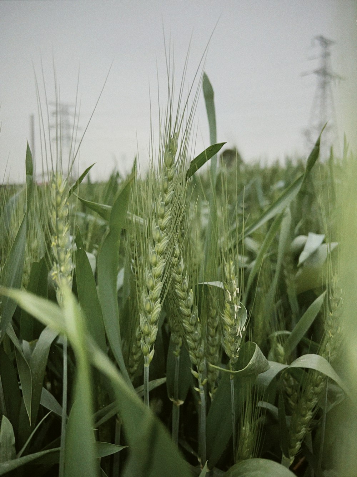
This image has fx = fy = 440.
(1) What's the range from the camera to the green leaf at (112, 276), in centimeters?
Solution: 21.4 centimeters.
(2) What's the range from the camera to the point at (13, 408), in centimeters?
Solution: 25.2 centimeters.
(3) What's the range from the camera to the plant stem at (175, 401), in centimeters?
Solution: 25.6 centimeters.
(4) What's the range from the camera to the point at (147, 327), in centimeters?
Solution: 19.6 centimeters.
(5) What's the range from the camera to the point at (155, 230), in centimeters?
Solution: 20.1 centimeters.
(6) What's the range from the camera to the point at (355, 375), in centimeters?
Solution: 23.4 centimeters.
